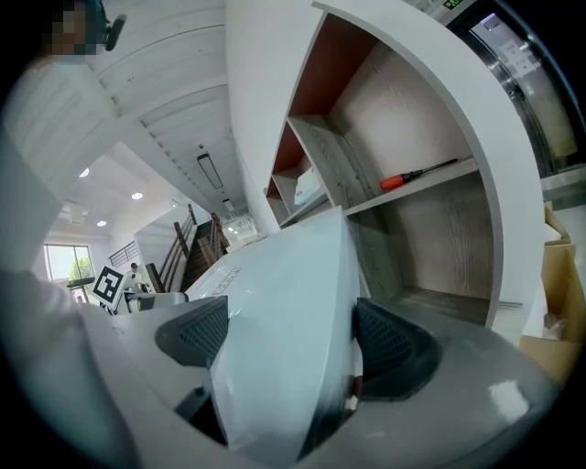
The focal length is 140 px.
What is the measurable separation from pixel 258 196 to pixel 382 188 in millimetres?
1800

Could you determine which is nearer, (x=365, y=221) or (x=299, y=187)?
(x=365, y=221)

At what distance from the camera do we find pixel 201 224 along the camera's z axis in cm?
522.5

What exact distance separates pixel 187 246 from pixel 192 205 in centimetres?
213.3

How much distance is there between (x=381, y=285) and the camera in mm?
304

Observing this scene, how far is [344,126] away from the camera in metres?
0.301

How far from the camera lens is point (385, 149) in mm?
243

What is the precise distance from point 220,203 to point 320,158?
4625 millimetres

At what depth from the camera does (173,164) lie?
174.6 centimetres

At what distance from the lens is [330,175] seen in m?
0.293

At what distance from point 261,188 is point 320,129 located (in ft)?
4.322

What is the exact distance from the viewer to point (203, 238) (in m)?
2.421

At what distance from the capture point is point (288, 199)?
58.6cm

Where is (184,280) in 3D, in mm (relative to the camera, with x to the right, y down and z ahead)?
(-2964, 1325, 3121)

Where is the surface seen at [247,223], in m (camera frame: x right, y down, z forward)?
(-1.524, -0.317, 4.550)

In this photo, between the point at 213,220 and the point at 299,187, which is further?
the point at 213,220

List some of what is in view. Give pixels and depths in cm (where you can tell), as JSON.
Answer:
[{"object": "red-handled screwdriver", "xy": [394, 182], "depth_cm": 24.0}, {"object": "folder", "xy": [285, 321]}]

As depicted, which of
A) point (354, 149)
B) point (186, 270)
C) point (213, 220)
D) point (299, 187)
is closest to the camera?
point (354, 149)
